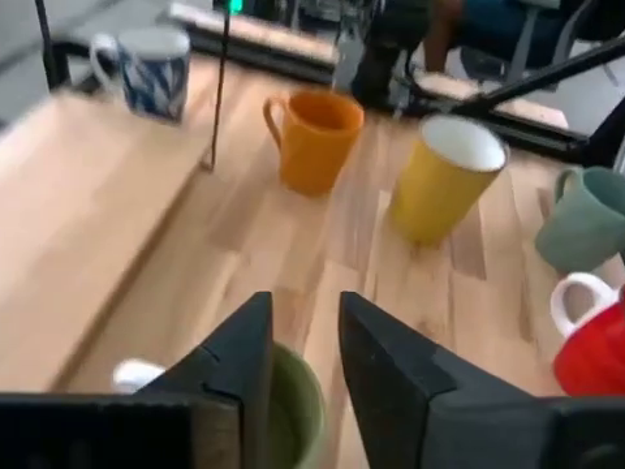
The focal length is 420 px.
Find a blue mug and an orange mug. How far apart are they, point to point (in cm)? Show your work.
Blue mug: at (149, 51), depth ≈ 46.4 cm
Orange mug: at (317, 136), depth ≈ 44.2 cm
Difference in the image plane ≈ 20.8 cm
Depth difference = 46.4 - 44.2 = 2.2 cm
Distance = sqrt(difference in the image plane^2 + depth difference^2) = sqrt(20.8^2 + 2.2^2) = 20.9 cm
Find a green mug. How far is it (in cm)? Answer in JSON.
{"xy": [589, 239], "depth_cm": 45.6}
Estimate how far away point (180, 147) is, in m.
0.46
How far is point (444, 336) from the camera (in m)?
0.41
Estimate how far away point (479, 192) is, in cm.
42.6
